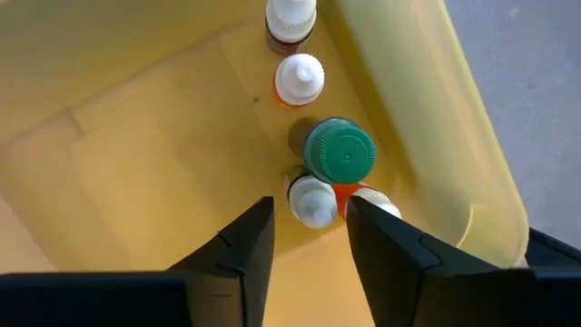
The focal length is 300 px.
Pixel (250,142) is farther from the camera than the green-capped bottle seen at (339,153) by 0.06 m.
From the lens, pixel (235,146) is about 0.14 m away.
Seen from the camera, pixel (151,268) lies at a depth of 0.14 m.
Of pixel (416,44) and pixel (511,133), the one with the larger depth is pixel (511,133).
